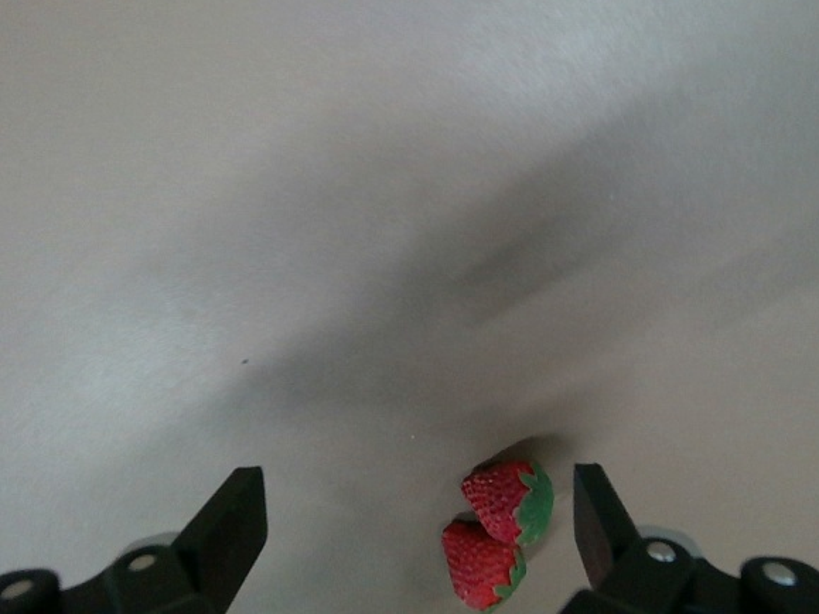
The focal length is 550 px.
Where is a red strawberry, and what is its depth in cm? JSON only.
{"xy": [485, 565], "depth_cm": 22.2}
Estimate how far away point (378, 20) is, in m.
0.187
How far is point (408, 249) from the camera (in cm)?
20.9
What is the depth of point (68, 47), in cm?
19.7
